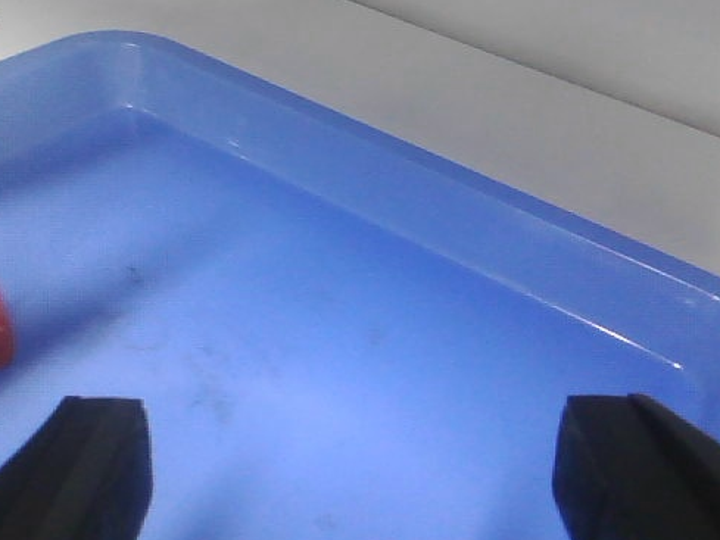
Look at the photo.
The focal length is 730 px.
Input: Of the two, the surface at [566, 427] and the surface at [405, 75], which one is farther back?
Output: the surface at [405, 75]
Input: How much extra depth does the surface at [679, 180] have over the surface at [706, 367]?
Output: 13.5 centimetres
Input: Hey, which is nearer the camera, the surface at [203, 320] or the surface at [716, 244]?
Output: the surface at [203, 320]
Input: depth of the surface at [217, 311]
Output: 27.2 centimetres
Input: If you measured straight from the surface at [217, 311] to the surface at [679, 180] with a ruler, what would you get?
Output: 26.5 centimetres
Input: I want to know how far the surface at [566, 427] is from the surface at [203, 320].
Output: 18.4 centimetres
